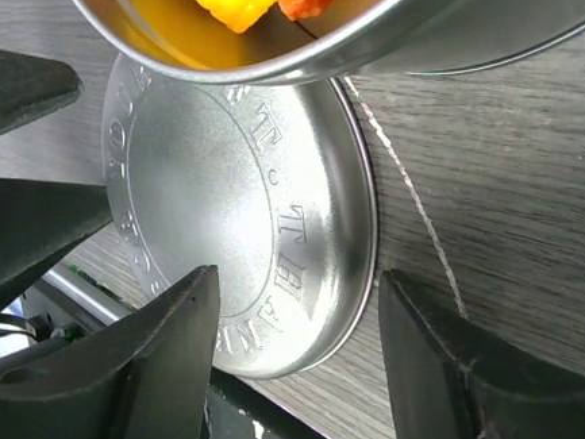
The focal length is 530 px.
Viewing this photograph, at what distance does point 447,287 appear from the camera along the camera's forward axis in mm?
138

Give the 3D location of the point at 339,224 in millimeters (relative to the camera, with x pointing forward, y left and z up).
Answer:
(146, -13, -1)

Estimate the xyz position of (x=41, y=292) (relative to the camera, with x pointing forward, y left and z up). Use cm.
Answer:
(34.4, 16.1, -4.7)

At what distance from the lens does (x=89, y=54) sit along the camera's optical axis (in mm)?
242

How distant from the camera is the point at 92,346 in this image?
0.297ft

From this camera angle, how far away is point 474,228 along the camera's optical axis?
5.05 inches

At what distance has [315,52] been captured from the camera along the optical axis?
67 millimetres

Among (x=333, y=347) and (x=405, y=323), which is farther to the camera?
(x=333, y=347)

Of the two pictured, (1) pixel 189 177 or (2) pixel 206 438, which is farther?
(2) pixel 206 438

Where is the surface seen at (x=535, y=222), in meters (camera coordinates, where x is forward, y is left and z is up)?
(0.117, -0.055, -0.001)

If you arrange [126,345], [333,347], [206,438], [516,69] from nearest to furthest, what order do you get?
[126,345], [516,69], [333,347], [206,438]

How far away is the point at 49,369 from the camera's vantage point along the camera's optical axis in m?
0.079

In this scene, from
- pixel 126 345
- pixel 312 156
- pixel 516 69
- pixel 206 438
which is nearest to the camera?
pixel 126 345

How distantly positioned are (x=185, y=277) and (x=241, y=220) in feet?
0.130

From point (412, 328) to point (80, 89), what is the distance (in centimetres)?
13.5

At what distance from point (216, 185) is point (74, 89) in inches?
2.17

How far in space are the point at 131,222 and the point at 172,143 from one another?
0.051m

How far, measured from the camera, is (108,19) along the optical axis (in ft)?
0.341

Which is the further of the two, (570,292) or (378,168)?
(378,168)

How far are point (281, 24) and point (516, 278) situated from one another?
83mm

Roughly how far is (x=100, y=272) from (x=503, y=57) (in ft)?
0.792

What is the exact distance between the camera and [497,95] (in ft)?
0.381

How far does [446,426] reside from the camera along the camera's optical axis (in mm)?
76
